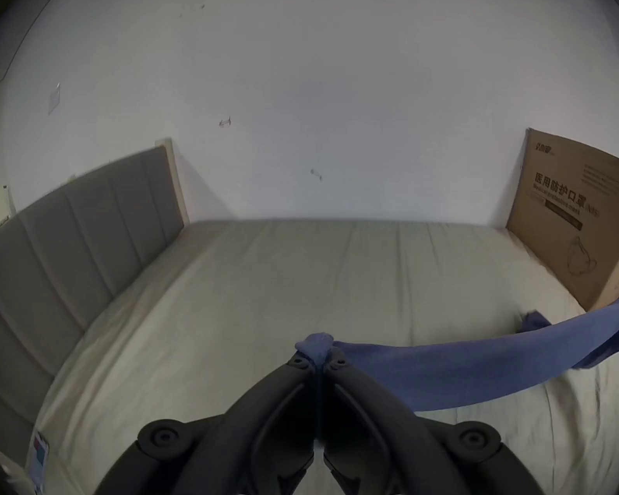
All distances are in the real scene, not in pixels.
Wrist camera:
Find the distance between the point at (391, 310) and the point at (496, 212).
81.9 centimetres
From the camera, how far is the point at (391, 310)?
42.5 centimetres
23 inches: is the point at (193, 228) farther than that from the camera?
yep
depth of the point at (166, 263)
62.4 centimetres
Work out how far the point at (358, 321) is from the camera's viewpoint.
40.8 centimetres
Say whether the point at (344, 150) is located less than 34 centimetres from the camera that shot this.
nope
